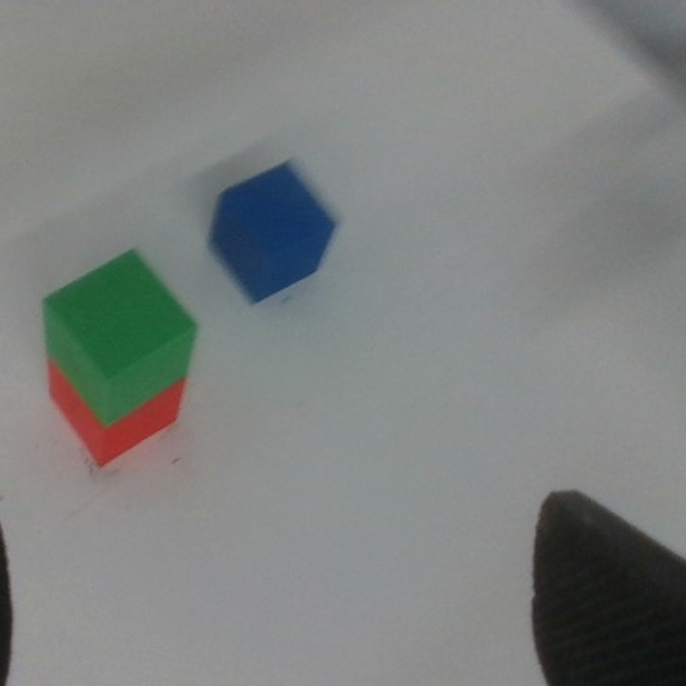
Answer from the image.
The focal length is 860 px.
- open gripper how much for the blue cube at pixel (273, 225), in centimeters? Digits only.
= 6.5
